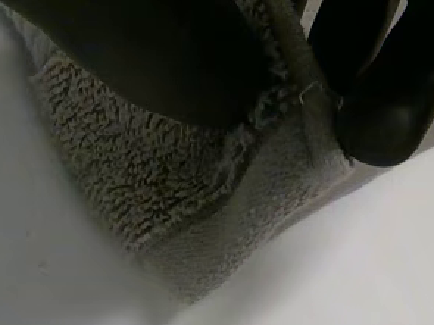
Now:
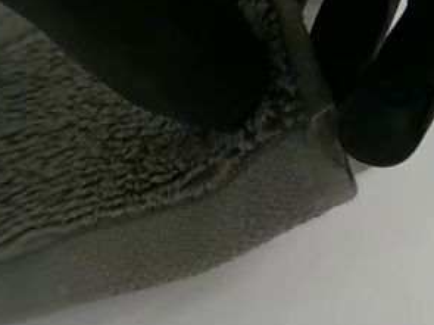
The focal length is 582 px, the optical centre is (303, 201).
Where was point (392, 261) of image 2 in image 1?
out of view
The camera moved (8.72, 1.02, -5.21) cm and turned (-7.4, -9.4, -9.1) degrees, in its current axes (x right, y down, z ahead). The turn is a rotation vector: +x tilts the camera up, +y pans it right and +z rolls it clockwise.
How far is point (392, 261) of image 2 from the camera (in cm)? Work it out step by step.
In image 1: out of view, so can't triangulate
Estimated depth ~ 34.9 cm
